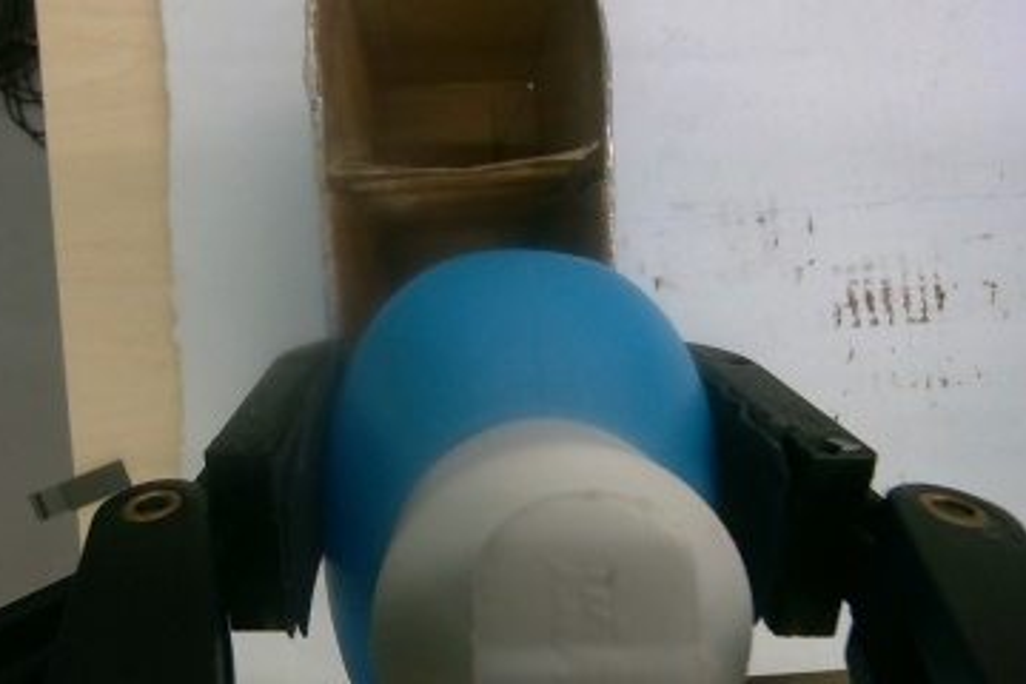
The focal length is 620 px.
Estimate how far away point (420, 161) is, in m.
0.38
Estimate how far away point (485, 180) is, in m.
0.25
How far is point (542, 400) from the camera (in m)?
0.08
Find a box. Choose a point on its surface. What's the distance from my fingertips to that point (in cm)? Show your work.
Where the fingertips would meet: pixel (500, 384), depth ≈ 11.4 cm
Box: pixel (463, 84), depth ≈ 38.1 cm
Ahead = object depth − fingertip depth = 38.1 − 11.4 = 26.7 cm
Right of the fingertips ≈ 0.0 cm
Down from the fingertips ≈ -16.8 cm
Distance = √(ahead² + right² + down²) = √(26.7² + 0.0² + (-16.8)²) = 31.5 cm
